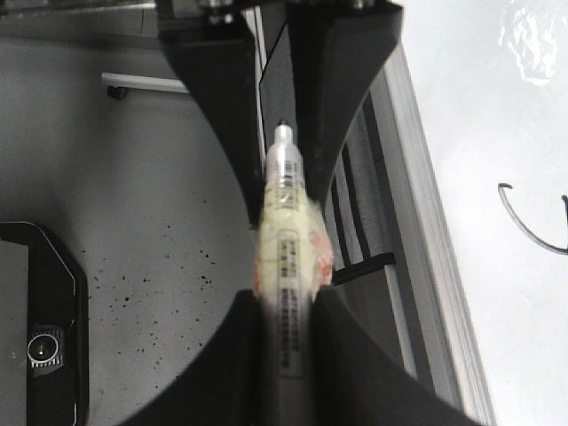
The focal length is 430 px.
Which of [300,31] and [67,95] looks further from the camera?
[67,95]

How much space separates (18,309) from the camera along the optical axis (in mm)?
742

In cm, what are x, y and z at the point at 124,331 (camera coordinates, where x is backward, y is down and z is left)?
(-97.6, 28.4, 36.3)

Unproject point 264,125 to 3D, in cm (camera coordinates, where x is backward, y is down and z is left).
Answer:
(-75.4, -13.6, 4.1)

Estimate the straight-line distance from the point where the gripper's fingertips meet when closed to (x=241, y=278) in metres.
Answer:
1.00

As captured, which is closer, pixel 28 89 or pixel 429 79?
pixel 429 79

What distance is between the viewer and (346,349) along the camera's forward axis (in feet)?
0.27

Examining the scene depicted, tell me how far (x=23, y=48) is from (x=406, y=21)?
111.0 cm

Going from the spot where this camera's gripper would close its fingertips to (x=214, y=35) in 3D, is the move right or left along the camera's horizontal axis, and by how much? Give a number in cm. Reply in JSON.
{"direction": "left", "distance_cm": 1.8}

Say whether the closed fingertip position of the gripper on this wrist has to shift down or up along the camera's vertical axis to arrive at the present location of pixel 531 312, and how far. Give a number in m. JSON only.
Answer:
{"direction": "down", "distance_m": 0.038}

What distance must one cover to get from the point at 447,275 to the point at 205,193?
35.63 inches

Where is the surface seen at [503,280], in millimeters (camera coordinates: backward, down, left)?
(-292, 51, -144)

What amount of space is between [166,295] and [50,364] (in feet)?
1.02

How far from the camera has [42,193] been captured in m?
1.02

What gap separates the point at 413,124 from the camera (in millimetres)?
348

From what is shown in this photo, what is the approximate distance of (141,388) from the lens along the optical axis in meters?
0.95

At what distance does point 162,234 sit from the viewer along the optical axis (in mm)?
1079

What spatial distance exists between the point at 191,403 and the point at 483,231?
0.28m

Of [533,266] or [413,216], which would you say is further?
[413,216]

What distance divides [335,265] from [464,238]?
0.22 m

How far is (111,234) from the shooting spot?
1041 mm

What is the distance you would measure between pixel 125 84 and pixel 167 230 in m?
0.39

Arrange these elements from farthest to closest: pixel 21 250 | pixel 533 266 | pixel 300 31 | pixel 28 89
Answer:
1. pixel 28 89
2. pixel 21 250
3. pixel 533 266
4. pixel 300 31

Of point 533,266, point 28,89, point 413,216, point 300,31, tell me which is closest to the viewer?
point 300,31

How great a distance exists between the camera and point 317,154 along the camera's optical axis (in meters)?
0.14

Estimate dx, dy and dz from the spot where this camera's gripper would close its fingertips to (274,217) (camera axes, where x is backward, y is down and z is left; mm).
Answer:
(-14, -28, 5)

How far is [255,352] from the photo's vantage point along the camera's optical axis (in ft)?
0.30
